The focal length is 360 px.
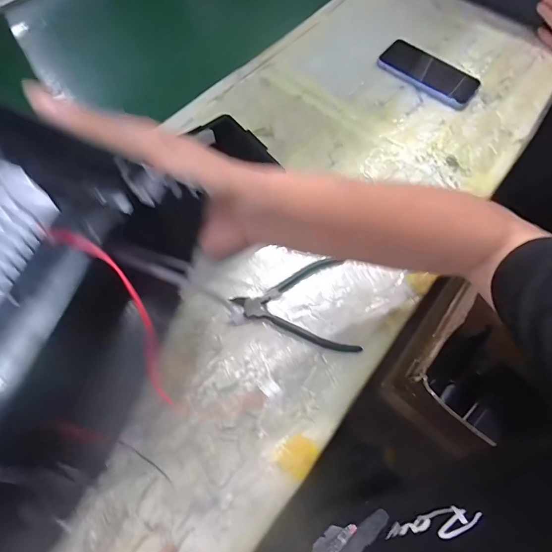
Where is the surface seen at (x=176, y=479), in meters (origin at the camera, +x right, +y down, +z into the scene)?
(-0.093, 0.190, 0.338)

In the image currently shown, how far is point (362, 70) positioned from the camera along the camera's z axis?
59.2 centimetres

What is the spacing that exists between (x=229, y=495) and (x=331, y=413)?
123 millimetres

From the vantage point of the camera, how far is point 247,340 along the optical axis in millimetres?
395

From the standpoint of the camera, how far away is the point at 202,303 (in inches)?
15.93

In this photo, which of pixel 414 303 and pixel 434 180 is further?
pixel 434 180

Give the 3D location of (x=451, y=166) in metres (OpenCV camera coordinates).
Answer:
(0.253, -0.158, 0.520)

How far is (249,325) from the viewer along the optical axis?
40.2cm

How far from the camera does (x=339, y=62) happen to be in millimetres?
595

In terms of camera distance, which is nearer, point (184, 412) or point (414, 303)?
point (184, 412)

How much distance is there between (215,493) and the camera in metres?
0.34

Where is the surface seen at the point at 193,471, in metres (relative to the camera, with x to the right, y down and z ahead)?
(-0.078, 0.185, 0.343)

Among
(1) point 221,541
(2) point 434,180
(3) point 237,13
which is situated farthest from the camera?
(3) point 237,13

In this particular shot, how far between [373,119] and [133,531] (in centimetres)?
59.3

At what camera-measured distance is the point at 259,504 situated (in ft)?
1.10

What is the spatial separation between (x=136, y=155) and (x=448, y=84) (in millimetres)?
596

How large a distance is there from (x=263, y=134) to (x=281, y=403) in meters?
0.36

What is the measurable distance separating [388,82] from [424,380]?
476mm

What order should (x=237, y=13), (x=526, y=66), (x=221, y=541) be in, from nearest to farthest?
(x=221, y=541), (x=526, y=66), (x=237, y=13)

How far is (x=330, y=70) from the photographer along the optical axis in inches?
22.99

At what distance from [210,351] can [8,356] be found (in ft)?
0.74

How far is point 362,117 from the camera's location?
1.825 feet
